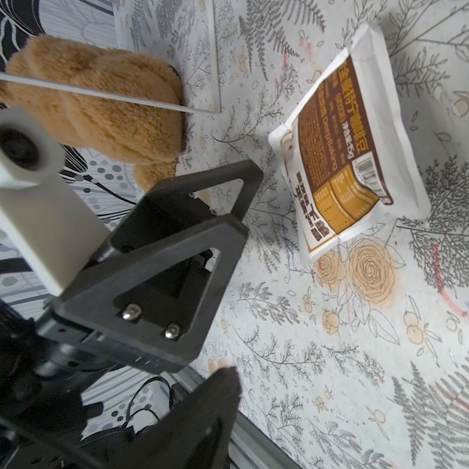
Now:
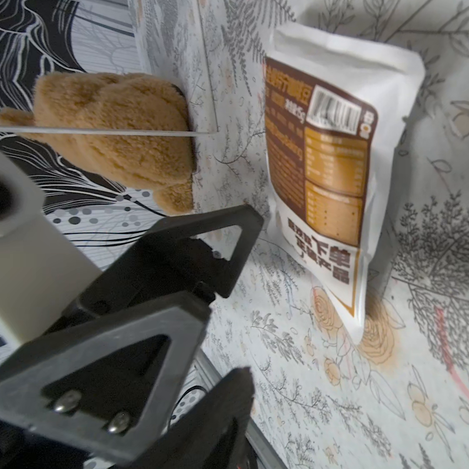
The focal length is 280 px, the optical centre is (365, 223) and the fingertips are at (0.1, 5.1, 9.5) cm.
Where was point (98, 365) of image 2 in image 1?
[147, 285]
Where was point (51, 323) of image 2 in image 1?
[82, 265]
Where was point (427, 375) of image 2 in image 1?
[422, 301]
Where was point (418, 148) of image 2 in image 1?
[426, 124]
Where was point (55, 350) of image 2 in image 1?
[124, 265]
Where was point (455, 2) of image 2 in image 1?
[460, 25]
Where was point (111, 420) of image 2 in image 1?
[166, 329]
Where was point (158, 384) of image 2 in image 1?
[205, 294]
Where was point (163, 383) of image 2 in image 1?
[210, 293]
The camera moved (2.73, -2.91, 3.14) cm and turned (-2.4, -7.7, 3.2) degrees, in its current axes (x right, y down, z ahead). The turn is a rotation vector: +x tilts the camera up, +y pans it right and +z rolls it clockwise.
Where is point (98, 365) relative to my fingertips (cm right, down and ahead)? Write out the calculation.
Match in image 1: (147, 285)
Lens distortion: small
Without the rotation = (147, 285) rotated by (2.4, 7.7, -3.2) degrees = (207, 278)
Disparity in x = 207 - 98 = 109 px
Pixels from centre = 207 - 365 = -158 px
Depth = (focal length * move right - pixels from centre * move ahead) / disparity = (280 * 2.73 - (-158) * 3.14) / 109 = (764.4 - (-496.12)) / 109 = 1260.52 / 109 = 11.6 cm
Right of the camera ≈ -11.1 cm
Down from the camera ≈ 5.5 cm
From the fingertips = (right, down, depth) - fingertips = (-11.1, 5.5, 11.6) - (0.1, 5.1, 9.5) = (-11.2, 0.4, 2.1) cm
Would closing now pinch that exact spot? no
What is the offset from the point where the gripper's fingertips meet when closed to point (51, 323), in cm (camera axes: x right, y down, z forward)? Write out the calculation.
Match in image 1: (82, 265)
Lens distortion: small
Without the rotation = (82, 265) rotated by (2.4, 7.7, -3.2) degrees = (153, 262)
Disparity in x = 153 - 51 = 102 px
Pixels from centre = 153 - 365 = -212 px
Depth = (focal length * move right - pixels from centre * move ahead) / disparity = (280 * 2.73 - (-212) * 3.14) / 102 = (764.4 - (-665.68)) / 102 = 1430.08 / 102 = 14.0 cm
Right of the camera ≈ -15.8 cm
Down from the camera ≈ 4.6 cm
From the fingertips = (right, down, depth) - fingertips = (-15.8, 4.6, 14.0) - (0.1, 5.1, 9.5) = (-15.9, -0.5, 4.5) cm
Would closing now pinch that exact spot? no
